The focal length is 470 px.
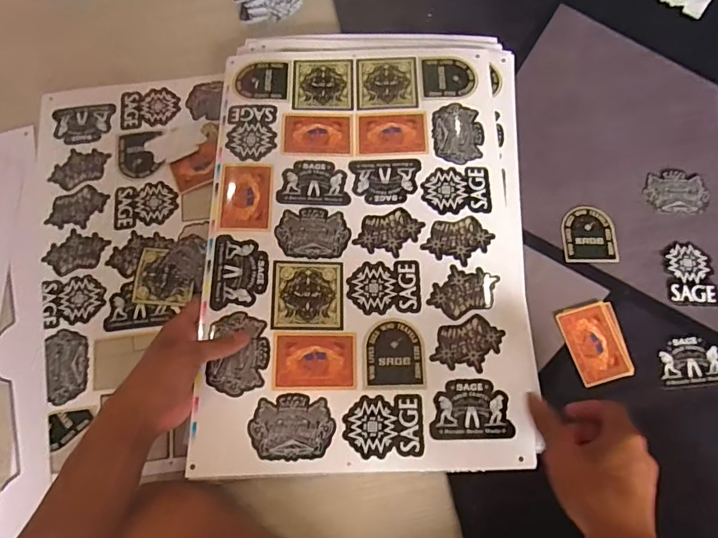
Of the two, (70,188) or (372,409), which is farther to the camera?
(70,188)

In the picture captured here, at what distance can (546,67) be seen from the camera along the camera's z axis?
0.608m

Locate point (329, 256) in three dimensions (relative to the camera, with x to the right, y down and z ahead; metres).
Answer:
(-0.031, -0.014, 0.502)

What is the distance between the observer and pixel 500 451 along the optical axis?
0.446 m

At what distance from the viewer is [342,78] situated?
22.36 inches

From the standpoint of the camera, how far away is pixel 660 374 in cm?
49.9

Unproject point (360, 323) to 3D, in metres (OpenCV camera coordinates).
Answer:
(0.001, 0.057, 0.481)

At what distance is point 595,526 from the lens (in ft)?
1.086

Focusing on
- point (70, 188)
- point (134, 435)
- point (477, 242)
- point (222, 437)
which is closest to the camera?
point (134, 435)

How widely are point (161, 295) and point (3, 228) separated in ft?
0.707

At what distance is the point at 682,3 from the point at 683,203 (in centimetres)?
29.8

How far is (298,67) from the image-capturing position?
570mm

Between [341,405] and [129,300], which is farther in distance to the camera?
[129,300]

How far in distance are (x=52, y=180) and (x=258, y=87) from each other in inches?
10.90

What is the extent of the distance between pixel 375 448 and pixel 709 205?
475 mm

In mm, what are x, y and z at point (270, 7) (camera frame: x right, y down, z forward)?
(-117, -346, 618)

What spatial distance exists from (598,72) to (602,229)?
22.0cm

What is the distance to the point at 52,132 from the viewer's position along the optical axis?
59.0 cm

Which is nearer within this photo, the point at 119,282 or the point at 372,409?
the point at 372,409

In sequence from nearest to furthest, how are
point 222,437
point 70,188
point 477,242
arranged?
1. point 222,437
2. point 477,242
3. point 70,188

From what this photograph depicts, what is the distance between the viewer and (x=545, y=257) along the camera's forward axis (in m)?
0.537

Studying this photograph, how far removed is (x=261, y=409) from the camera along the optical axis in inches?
17.54

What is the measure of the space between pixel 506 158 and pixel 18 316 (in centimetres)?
58.3
